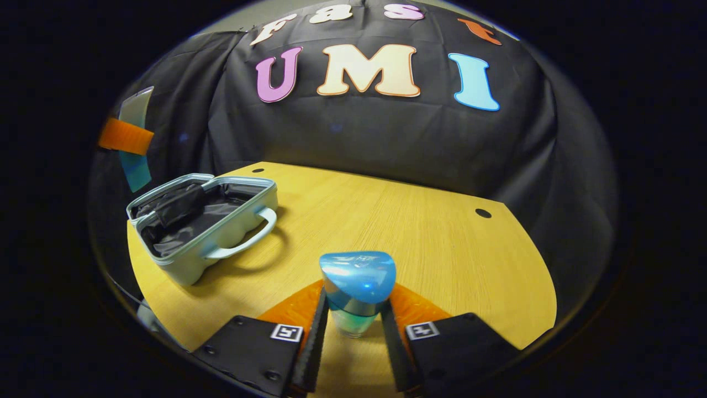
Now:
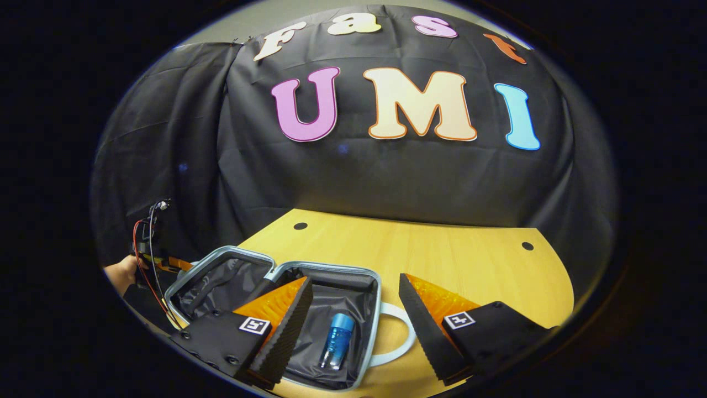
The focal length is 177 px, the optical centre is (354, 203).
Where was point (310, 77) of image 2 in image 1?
[282, 55]
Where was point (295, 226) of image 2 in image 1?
[253, 170]
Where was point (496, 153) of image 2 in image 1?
[441, 109]
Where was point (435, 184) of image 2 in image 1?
[374, 135]
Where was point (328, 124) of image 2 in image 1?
[289, 87]
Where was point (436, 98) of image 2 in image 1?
[381, 63]
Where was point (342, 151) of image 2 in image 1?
[297, 107]
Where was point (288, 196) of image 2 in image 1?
[257, 150]
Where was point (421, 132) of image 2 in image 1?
[361, 89]
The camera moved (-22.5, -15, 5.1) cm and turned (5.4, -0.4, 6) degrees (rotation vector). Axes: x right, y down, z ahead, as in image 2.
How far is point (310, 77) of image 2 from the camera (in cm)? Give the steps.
Same point in image 1: (282, 55)
Lens distortion: too large to triangulate
Estimated depth ~ 48.3 cm
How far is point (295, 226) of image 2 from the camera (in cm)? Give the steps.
Same point in image 1: (253, 170)
Lens distortion: too large to triangulate
Estimated depth ~ 65.1 cm
